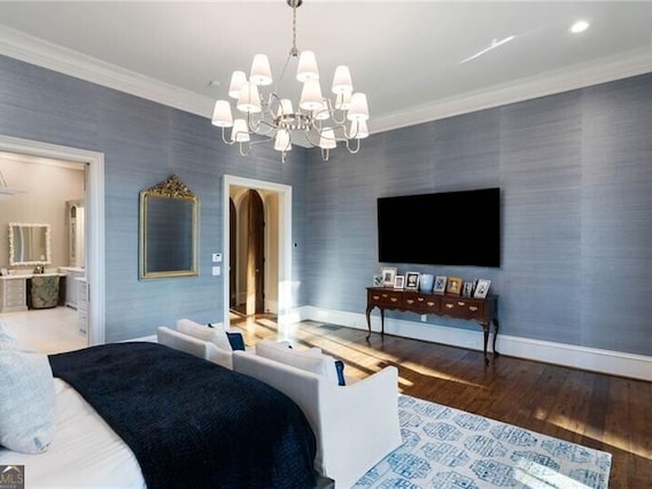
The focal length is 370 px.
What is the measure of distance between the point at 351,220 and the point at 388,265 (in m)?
0.97

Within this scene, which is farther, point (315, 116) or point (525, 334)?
point (525, 334)

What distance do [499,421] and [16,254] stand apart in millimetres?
9073

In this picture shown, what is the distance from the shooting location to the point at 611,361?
13.0 ft

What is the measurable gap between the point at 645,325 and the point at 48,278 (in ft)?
31.6

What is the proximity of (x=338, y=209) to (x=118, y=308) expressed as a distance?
3503 millimetres

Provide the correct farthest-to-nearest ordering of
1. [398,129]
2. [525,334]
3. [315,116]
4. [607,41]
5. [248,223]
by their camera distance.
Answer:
[248,223], [398,129], [525,334], [607,41], [315,116]

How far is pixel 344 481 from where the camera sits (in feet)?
6.90

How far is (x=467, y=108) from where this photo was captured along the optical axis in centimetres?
483

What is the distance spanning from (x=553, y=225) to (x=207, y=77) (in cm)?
429

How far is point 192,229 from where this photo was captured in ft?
15.8

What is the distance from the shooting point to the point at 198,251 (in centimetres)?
490

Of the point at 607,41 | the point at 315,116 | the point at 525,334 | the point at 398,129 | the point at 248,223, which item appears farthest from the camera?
the point at 248,223

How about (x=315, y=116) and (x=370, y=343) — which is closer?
(x=315, y=116)

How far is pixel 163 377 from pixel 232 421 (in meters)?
0.69

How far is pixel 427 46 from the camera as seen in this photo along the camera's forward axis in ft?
11.7

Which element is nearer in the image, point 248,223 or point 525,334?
point 525,334

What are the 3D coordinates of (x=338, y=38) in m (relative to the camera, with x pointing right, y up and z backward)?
(0.11, 1.89, -3.42)

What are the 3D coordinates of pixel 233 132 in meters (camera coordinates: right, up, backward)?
(-0.80, 0.97, -3.20)

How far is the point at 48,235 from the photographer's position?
7943mm

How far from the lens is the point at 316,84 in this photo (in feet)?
8.14

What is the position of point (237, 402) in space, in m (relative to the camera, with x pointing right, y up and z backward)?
(-0.44, -0.77, -1.81)

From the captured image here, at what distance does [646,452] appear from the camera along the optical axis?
253 centimetres
